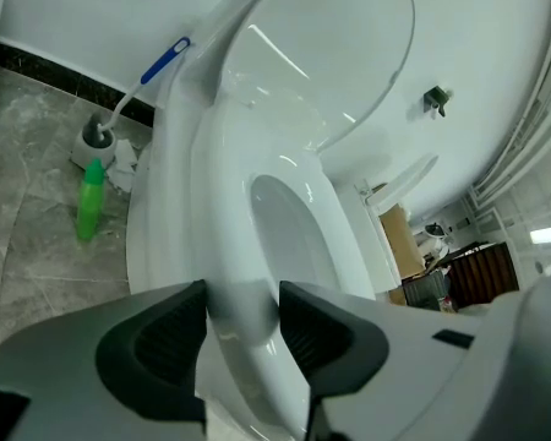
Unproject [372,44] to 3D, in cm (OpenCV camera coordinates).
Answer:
(21.1, -33.0, 25.4)

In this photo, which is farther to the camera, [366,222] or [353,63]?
[366,222]

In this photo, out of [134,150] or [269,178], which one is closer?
[269,178]

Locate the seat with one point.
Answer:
[222, 230]

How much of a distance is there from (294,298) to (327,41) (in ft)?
1.21

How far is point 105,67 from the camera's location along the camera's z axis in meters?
0.29

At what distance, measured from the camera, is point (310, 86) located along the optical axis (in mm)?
289

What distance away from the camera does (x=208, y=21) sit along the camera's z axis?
0.18 meters

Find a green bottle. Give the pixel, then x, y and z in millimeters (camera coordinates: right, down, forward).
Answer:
(91,199), at (-294, -24, 208)

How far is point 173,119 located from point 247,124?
91 mm

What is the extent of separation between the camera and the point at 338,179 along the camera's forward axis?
137.6 cm

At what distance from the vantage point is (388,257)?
99.0 centimetres

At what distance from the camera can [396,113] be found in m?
0.84

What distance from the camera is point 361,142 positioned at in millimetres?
1022

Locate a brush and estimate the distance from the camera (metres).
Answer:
(99,134), 0.295 metres

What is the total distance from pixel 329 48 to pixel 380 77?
0.553ft

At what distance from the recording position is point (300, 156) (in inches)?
14.28

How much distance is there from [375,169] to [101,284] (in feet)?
5.54

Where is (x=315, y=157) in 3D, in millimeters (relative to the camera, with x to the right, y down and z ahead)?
(97, -146, 422)

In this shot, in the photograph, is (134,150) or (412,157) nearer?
(134,150)
